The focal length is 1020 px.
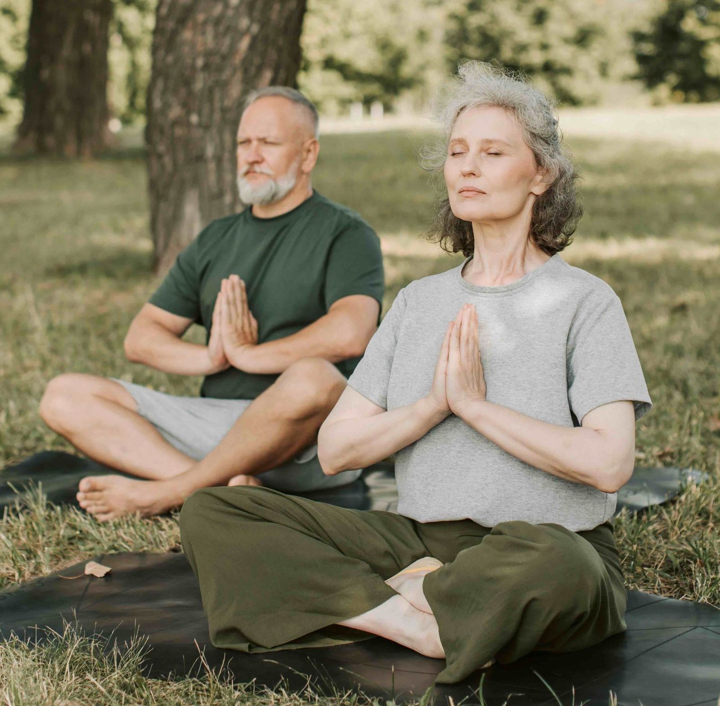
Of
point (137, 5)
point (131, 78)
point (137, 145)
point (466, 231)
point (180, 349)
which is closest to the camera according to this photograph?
point (466, 231)

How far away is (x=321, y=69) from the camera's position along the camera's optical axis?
156ft

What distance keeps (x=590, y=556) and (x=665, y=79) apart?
46.4 metres

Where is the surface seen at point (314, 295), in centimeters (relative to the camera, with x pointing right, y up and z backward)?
(-18, 23, -407)

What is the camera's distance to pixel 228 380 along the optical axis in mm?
4251

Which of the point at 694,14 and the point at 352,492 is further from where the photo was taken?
the point at 694,14

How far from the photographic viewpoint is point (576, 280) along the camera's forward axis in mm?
2762

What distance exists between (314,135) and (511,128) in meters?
1.60

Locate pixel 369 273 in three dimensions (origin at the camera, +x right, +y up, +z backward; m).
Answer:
(0.04, 0.32, -4.06)

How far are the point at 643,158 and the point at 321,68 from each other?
3293 cm

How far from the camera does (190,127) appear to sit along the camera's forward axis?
7.42m

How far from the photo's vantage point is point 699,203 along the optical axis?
1246 cm

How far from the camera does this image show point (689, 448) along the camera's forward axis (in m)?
4.49

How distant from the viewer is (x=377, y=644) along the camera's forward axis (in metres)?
2.77

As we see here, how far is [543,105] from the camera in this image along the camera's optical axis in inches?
113

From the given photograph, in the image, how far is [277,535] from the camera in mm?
2814

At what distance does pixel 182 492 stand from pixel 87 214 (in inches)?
399

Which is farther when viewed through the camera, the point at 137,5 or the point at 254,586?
the point at 137,5

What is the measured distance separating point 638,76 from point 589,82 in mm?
2201

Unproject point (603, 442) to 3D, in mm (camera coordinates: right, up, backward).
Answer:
(607, -223, -2532)

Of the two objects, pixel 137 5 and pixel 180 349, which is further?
pixel 137 5

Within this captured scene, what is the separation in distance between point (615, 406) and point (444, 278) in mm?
646

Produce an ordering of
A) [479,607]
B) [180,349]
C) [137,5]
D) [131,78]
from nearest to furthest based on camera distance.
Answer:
[479,607]
[180,349]
[137,5]
[131,78]
